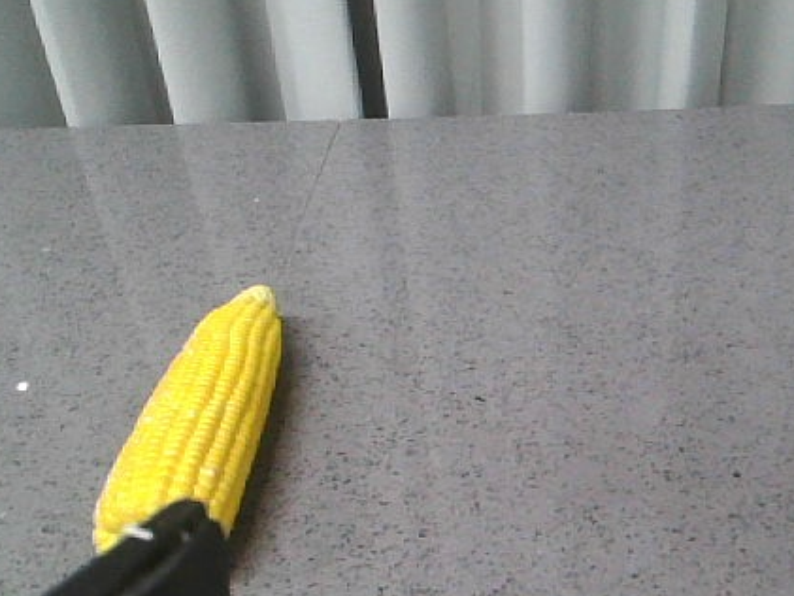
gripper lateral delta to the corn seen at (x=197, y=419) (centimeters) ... left 13.1
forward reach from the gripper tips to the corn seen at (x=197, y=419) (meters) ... 0.236
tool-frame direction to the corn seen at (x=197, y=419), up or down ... down
